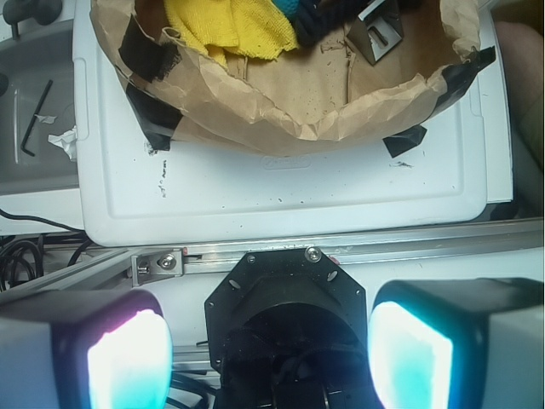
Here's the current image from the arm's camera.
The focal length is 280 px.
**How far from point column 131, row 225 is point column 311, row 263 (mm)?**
181 millimetres

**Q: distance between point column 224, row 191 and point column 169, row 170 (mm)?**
58 millimetres

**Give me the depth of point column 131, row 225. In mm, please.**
279 millimetres

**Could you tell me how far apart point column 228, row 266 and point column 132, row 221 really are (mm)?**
107 millimetres

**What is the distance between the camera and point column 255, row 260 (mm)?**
268 millimetres

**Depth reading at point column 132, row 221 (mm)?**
279 millimetres

